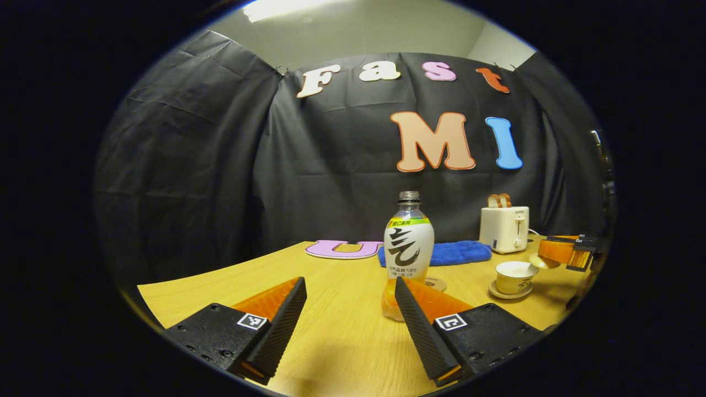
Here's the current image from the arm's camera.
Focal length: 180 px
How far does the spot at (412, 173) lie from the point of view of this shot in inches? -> about 29.8 inches
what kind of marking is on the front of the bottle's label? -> it has a big black brush-style character on a white background.
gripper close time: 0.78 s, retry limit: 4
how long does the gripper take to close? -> 0.78 s
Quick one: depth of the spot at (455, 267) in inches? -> about 15.9 inches
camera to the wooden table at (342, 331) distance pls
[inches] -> about 7.2 inches
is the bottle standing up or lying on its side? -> standing upright
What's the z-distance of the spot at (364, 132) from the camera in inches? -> about 32.3 inches
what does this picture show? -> a fisheye view of a gripper's two jaws near a drink bottle on a wooden table, with a toaster, a cup and a blue cloth behind it and colorful letters on a black curtain.
